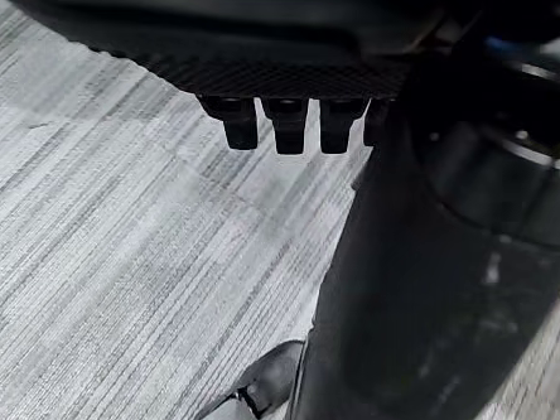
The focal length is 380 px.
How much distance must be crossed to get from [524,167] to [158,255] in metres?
0.632

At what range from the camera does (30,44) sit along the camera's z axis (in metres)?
0.731

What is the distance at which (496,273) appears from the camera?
0.050m

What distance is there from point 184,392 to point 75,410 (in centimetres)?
14.8

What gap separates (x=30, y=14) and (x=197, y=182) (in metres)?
0.616

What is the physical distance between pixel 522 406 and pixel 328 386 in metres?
0.685

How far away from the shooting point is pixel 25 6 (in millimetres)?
56

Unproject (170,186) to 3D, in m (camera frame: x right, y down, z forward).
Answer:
(-0.180, -0.040, 0.663)

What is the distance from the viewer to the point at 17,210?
0.649 metres

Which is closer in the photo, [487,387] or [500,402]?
[487,387]

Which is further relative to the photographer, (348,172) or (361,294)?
(348,172)

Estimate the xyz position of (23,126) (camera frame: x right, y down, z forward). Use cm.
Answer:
(-42.7, -14.0, 68.8)

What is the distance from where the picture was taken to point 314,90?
82mm

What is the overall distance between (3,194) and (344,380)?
0.737m

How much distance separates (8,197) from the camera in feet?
2.149

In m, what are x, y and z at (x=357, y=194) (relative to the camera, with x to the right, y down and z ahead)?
(0.014, -0.003, 0.066)

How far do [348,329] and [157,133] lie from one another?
679 mm

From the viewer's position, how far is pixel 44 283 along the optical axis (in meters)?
0.619

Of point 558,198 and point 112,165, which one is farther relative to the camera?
point 112,165

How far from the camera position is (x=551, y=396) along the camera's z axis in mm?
582

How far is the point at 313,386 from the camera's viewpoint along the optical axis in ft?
0.261
